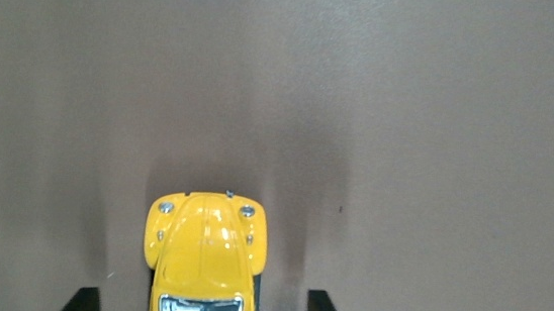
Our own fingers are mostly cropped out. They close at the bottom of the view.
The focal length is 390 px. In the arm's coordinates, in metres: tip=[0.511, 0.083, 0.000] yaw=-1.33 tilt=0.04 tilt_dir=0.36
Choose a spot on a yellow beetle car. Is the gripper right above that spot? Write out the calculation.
Yellow beetle car: pixel (201, 303)
Where the gripper would land: (207, 301)
Offset right in the picture ~ 0.000 m
Offset up in the picture ~ 0.014 m
Picture right, in the arm's axes = (cos(yaw), sin(yaw)) = (cos(-1.33), sin(-1.33)) = (0.238, -0.971)
Picture up, in the arm's axes = (-sin(yaw), cos(yaw)) = (0.971, 0.238)
Move = offset right * picture right + offset up * picture up = 0.000 * (0.238, -0.971) + 0.014 * (0.971, 0.238) = (0.014, 0.003) m
New position = tip + move = (0.511, 0.083) + (0.014, 0.003) = (0.525, 0.086) m
Length of the move = sqrt(0.014**2 + 0.003**2) = 0.014 m
Lined up (within 0.02 m)? 0.014 < 0.02, so yes
